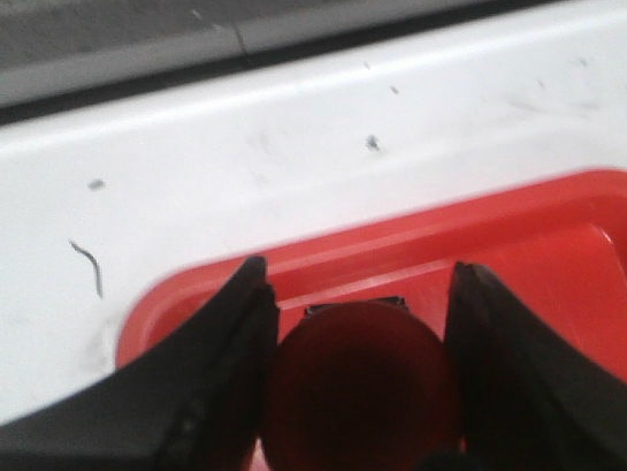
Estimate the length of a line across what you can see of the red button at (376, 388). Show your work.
Physical size ≈ 3.5 cm
Edges: (267, 388), (456, 388)
Size in the image = 456 − 267 = 189 px
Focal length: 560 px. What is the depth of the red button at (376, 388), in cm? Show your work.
Depth = focal length × physical size ÷ size in the image = 560 × 3.5 ÷ 189 = 10.4 cm
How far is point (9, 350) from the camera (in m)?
0.271
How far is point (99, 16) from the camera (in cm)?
24.1
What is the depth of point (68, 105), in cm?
31.5
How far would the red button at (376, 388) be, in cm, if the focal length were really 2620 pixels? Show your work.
Depth = focal length × physical size ÷ size in the image = 2620 × 3.5 ÷ 189 = 48.5 cm
